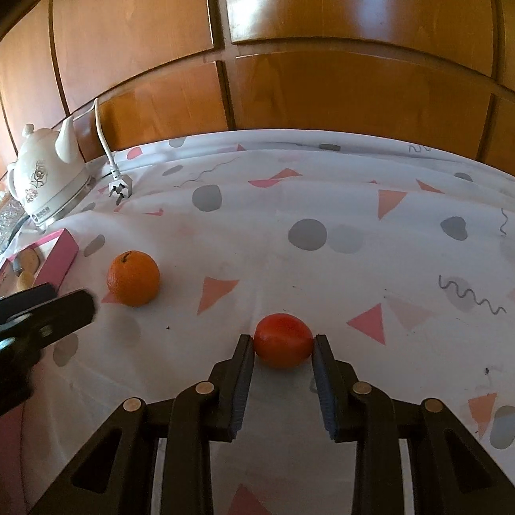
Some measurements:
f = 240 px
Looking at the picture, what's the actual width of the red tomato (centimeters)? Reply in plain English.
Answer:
Somewhere near 2.9 cm.
